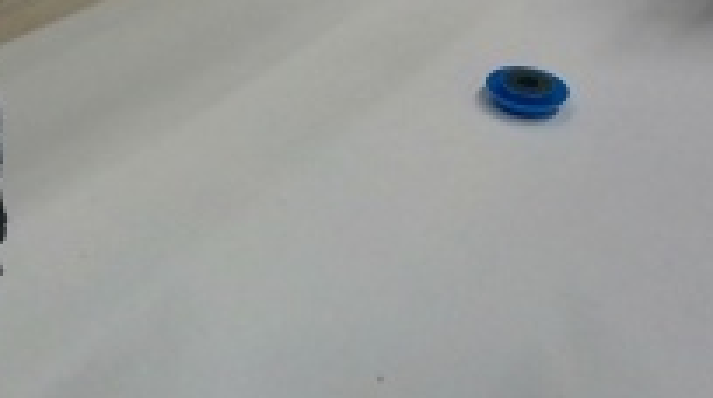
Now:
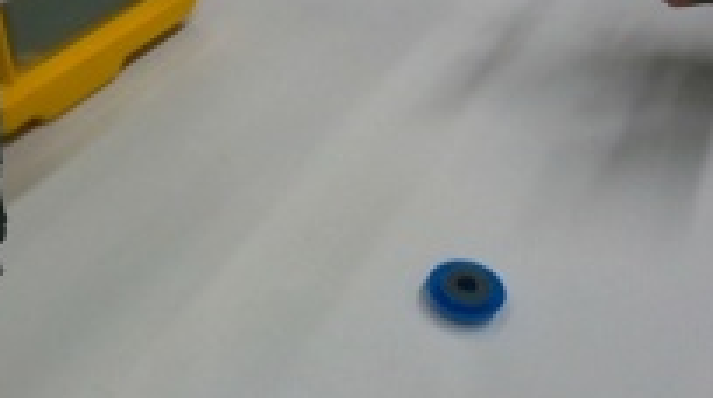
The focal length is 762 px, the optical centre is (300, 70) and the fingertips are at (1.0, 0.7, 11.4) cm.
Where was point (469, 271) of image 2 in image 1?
[532, 74]
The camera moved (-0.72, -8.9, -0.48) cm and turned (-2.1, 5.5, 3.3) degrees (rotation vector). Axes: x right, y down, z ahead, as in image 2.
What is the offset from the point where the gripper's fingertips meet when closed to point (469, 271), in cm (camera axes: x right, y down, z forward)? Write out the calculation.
Same point in image 1: (532, 74)
Lens distortion: small
Corrected for the turn = (532, 74) rotated by (2.1, -5.5, -3.3) degrees = (453, 35)
Shift in y = 35 - 271 = -236 px
Pixels from centre = 35 - 70 = -35 px
Depth = (focal length * move down - pixels from centre * move ahead) / shift = (762 * (-8.9) - (-35) * (-0.48)) / (-236) = (-6781.8 - 16.8) / (-236) = -6798.6 / (-236) = 28.8 cm
Right of the camera = (x - centre x) * depth / focal length = (469 - 300) * 28.8 / 762 = 6.4 cm
Down from the camera = (y - centre y) * depth / focal length = (271 - 70) * 28.8 / 762 = 7.6 cm
From the fingertips = (right, down, depth) - fingertips = (6.4, 7.6, 28.8) - (1.0, 0.7, 11.4) = (5.4, 6.9, 17.4) cm
Would the fingertips close on that exact spot? no
